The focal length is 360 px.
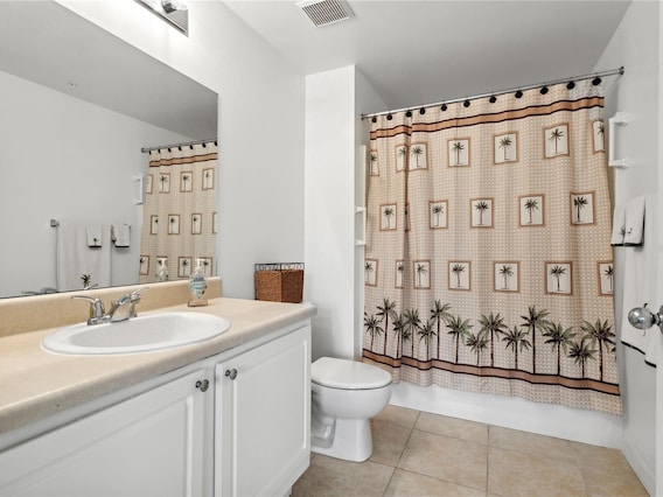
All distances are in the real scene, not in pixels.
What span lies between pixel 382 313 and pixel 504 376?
2.70 feet

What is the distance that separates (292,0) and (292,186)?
42.0 inches

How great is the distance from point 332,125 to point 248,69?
705 millimetres

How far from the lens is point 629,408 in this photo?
6.36 ft

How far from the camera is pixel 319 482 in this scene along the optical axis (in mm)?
1722

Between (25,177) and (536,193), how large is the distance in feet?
7.85

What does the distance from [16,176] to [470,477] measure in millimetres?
2210

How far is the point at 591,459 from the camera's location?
1936 mm

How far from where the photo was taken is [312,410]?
6.63 feet

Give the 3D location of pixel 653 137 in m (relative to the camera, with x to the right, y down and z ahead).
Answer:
(1.41, -0.49, 1.62)

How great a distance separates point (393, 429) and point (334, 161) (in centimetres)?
179

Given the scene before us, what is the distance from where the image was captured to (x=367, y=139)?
270 centimetres

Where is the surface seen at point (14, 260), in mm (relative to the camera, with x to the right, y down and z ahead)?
(-986, 38, 1121)

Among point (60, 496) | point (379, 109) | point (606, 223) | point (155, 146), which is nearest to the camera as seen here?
point (60, 496)

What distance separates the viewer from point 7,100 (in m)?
1.09

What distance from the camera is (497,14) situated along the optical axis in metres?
1.98

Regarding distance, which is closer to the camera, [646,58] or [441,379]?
[646,58]

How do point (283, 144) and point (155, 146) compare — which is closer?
point (155, 146)

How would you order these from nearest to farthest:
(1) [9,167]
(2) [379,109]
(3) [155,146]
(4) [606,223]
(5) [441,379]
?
(1) [9,167] → (3) [155,146] → (4) [606,223] → (5) [441,379] → (2) [379,109]

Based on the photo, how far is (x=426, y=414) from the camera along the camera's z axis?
2435 millimetres

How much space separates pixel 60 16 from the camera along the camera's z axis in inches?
48.4

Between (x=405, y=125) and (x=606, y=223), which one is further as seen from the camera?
(x=405, y=125)

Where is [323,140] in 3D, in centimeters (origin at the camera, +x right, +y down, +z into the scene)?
(-6, -77, 261)
